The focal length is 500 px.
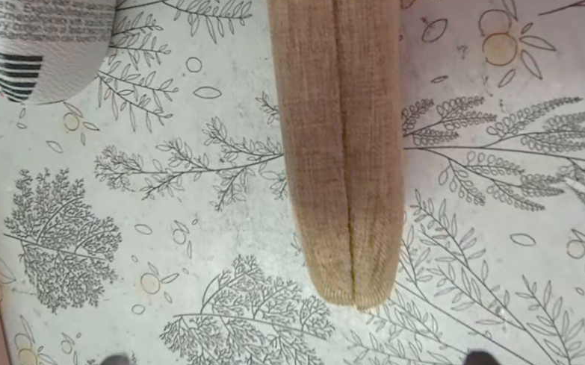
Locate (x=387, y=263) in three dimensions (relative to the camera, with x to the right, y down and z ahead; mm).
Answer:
(26, 20, 143)

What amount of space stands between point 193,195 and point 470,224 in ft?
0.342

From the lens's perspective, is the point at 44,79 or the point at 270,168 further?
the point at 270,168

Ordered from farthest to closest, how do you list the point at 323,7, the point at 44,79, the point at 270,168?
the point at 270,168 → the point at 44,79 → the point at 323,7

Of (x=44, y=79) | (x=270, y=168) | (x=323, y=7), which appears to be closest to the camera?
(x=323, y=7)

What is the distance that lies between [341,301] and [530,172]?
0.081 metres

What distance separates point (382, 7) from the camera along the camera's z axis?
0.111 m

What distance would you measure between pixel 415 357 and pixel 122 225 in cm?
12.5

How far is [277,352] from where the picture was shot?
21.2cm

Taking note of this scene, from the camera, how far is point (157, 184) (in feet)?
0.653

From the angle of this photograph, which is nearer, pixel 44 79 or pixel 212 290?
pixel 44 79

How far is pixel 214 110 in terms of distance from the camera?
187mm

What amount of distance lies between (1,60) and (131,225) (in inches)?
3.15

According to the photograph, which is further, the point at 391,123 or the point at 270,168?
the point at 270,168

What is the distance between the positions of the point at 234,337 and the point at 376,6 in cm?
14.6

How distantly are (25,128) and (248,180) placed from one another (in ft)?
0.303

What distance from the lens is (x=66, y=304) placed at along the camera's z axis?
0.222 meters

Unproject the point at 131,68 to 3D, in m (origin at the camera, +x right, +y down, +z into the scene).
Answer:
(-0.061, -0.041, 0.186)

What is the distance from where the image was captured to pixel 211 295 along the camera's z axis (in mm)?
210

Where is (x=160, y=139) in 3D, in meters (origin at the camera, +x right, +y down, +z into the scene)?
(-0.051, -0.017, 0.193)

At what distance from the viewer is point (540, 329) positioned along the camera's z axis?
19.3 centimetres

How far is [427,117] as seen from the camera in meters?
0.176

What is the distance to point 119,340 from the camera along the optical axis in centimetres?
22.3
